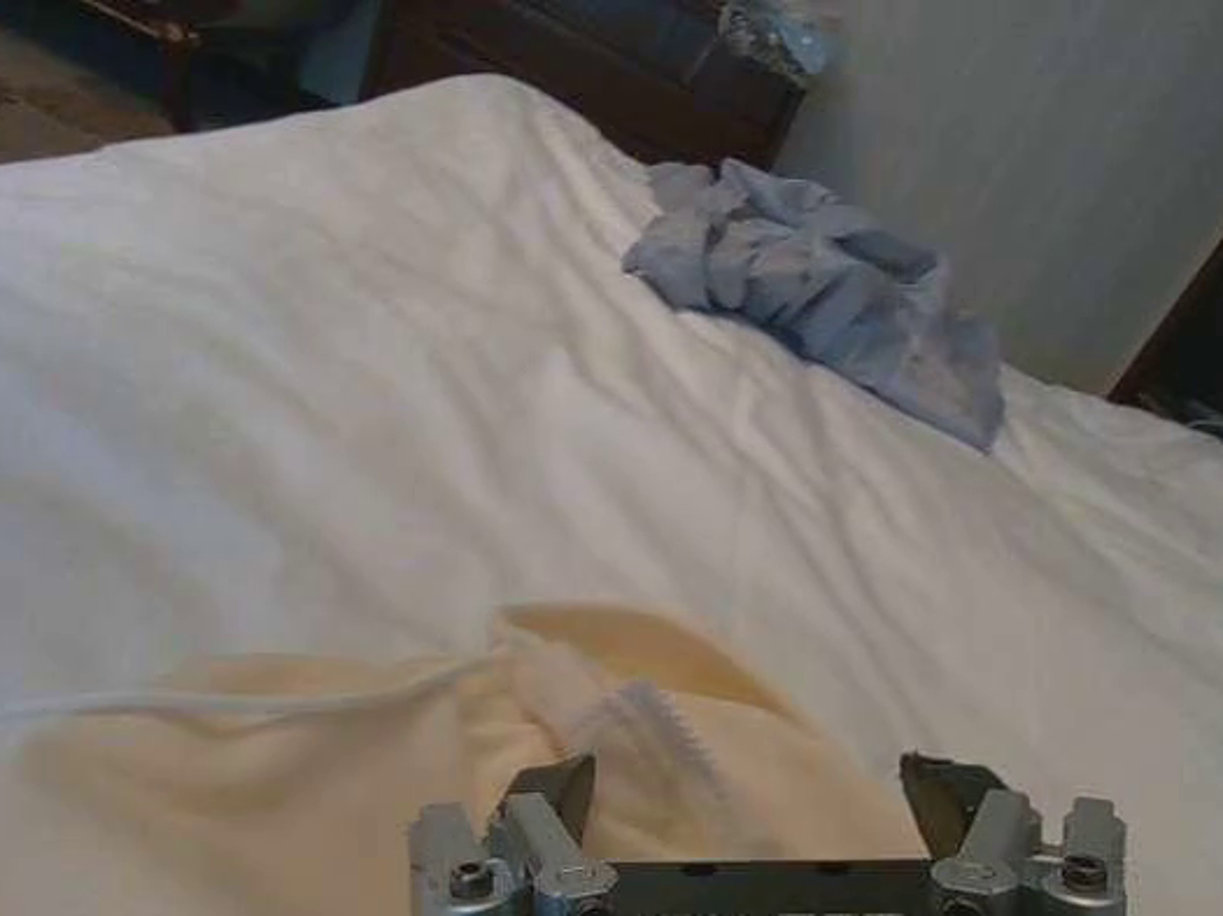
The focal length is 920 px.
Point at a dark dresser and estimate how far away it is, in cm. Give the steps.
Pixel: (651, 68)
Edge pixels: (372, 69), (795, 84)
Size in the image = sqrt((795 - 372)^2 + (84 - 69)^2) = 423 px
Real size ≈ 119.3 cm
Depth = focal length * real size / size in the image = 920 * 119.3 / 423 = 259.5 cm
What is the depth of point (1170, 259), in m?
3.262
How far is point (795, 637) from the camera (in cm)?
42.5
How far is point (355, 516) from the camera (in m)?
0.355
